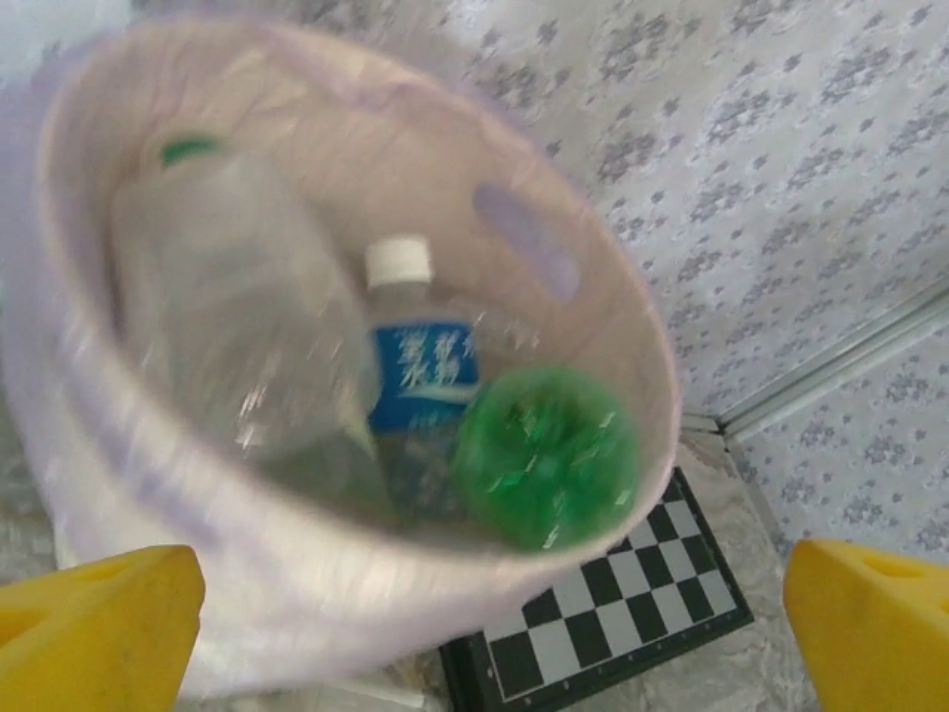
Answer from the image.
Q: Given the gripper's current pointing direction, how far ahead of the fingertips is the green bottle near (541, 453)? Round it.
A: ~8 cm
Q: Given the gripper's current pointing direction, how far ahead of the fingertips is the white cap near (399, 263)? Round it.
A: ~20 cm
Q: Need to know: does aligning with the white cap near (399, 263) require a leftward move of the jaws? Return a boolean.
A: True
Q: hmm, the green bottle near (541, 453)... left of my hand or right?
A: Right
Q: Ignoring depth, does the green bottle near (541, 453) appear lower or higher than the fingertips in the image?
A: Higher
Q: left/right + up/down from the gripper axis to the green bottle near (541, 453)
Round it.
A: Right 2 cm, down 3 cm
